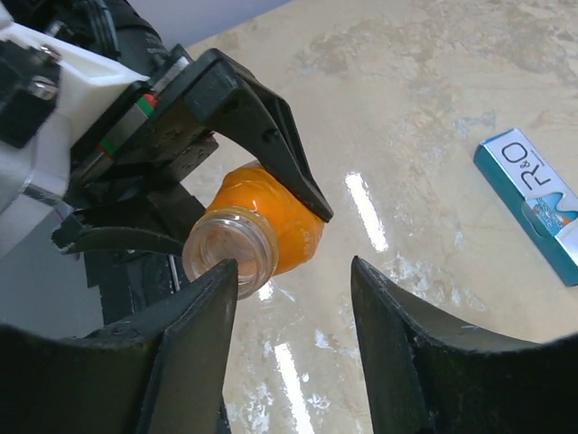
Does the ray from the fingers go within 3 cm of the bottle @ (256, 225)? yep
